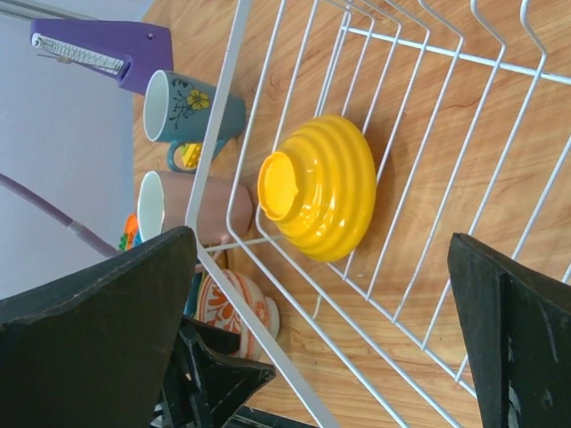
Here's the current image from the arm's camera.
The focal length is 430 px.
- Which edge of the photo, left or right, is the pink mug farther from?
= right
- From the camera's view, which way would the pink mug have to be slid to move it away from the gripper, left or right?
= left
